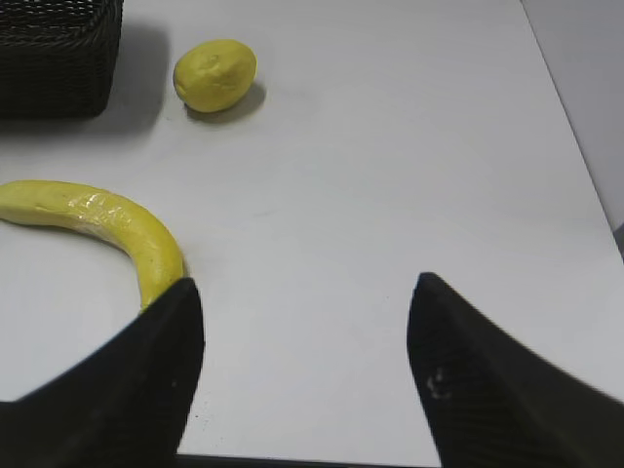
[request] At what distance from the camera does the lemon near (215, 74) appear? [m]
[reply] 0.468
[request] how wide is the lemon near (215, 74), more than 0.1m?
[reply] no
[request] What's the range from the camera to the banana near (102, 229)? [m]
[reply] 0.375
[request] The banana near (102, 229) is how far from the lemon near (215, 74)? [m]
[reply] 0.188
